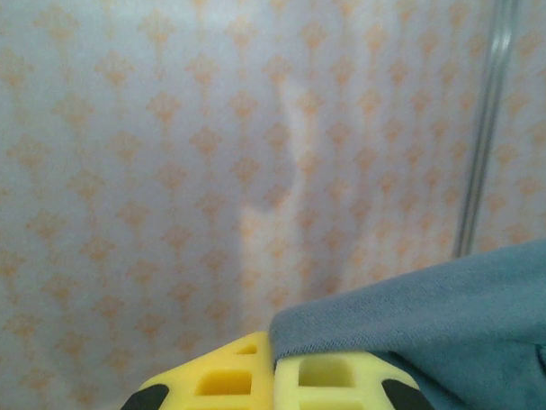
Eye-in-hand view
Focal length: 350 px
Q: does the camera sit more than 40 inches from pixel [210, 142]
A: no
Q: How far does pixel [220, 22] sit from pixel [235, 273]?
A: 19.1 inches or so.
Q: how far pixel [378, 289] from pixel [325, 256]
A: Estimated: 30.4 inches.
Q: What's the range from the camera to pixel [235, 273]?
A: Around 30.0 inches.
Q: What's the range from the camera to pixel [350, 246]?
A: 33.9 inches, roughly.
